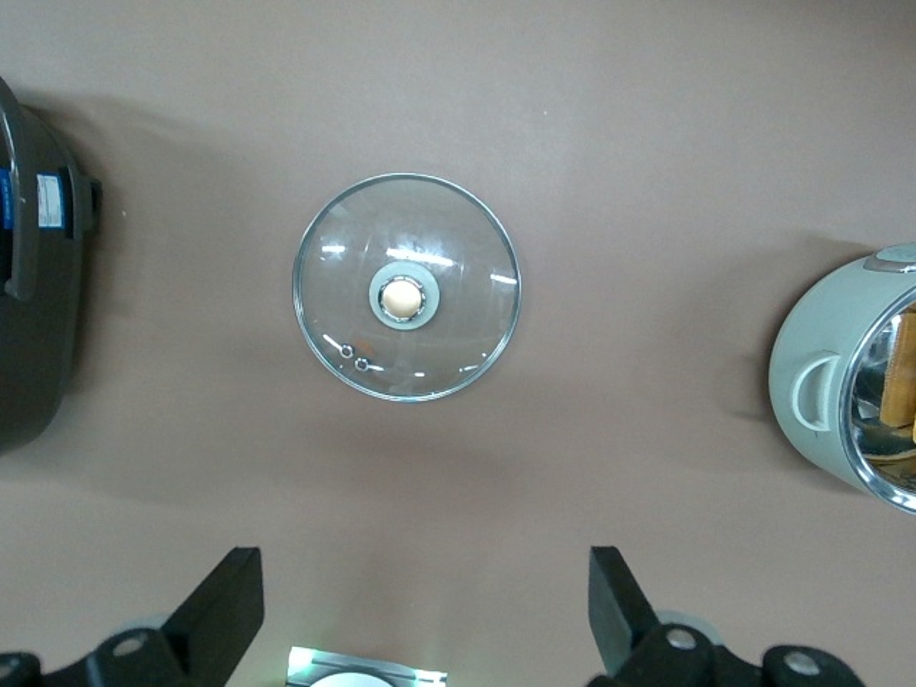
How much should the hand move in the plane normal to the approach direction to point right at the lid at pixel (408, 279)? Roughly 4.3 cm left and 9.7 cm up.
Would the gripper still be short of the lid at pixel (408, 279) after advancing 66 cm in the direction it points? no
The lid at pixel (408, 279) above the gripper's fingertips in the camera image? Yes.
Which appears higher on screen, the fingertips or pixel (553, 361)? In the image, pixel (553, 361) appears higher than the fingertips.
